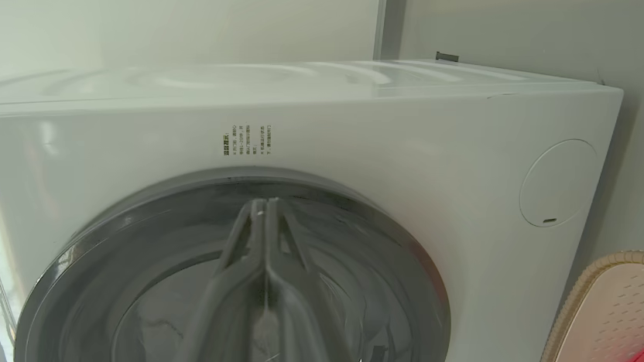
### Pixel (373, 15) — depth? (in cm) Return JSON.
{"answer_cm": 92.8}

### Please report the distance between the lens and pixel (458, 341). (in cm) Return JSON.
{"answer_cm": 51.6}

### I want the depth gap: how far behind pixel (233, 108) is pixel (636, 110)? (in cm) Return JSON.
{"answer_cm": 10.9}

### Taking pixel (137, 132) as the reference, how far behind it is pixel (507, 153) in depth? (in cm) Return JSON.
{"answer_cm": 9.3}

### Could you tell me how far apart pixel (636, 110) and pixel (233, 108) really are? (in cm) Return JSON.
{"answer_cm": 46.5}

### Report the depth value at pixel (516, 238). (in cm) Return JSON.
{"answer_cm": 48.2}

